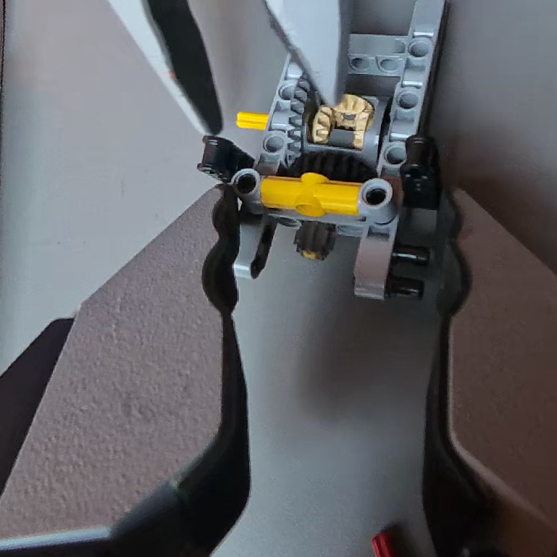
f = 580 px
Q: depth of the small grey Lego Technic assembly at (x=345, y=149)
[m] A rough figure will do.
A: about 0.15 meters
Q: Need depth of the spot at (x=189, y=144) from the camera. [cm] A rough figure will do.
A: about 18 centimeters
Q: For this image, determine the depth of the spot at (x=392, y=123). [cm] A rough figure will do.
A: about 14 centimeters
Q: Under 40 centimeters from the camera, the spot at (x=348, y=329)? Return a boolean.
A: true
